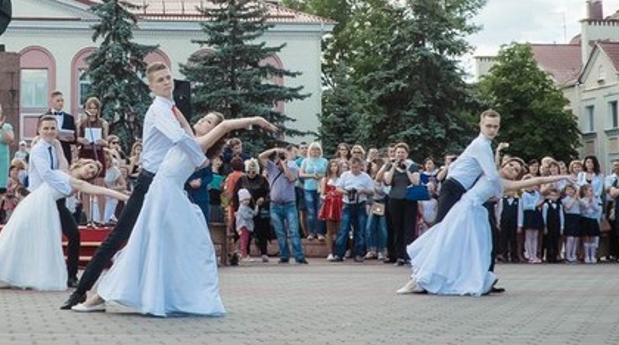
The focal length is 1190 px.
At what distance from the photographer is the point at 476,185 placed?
14.5 m

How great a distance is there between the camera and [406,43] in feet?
179

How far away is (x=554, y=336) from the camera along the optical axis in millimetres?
9787

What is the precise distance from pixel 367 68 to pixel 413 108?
67.4 ft

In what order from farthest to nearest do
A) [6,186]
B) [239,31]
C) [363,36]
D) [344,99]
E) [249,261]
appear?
[363,36] > [344,99] > [239,31] > [249,261] > [6,186]

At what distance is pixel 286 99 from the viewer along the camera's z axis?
53.5 m

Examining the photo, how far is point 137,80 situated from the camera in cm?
5341

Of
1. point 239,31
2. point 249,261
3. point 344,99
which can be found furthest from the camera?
point 344,99

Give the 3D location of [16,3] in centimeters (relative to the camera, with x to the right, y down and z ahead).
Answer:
(-1640, -949, 6759)

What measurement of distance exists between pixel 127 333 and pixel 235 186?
14.5 meters

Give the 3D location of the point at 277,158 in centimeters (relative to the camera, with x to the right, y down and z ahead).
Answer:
(-60, -27, 2280)

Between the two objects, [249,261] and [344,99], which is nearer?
[249,261]

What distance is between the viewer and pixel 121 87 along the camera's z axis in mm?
52737

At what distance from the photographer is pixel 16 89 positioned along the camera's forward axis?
22137mm

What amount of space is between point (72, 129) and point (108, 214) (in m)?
2.73

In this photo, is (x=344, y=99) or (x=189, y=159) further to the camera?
(x=344, y=99)

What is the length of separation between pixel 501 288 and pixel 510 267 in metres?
7.64

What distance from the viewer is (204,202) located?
56.7ft

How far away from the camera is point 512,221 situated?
2525cm

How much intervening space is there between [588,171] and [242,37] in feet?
92.9

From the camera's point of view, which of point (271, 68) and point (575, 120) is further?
point (575, 120)

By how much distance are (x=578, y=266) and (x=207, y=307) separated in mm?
13881

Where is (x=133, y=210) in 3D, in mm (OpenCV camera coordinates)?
(-1697, 361, 11634)
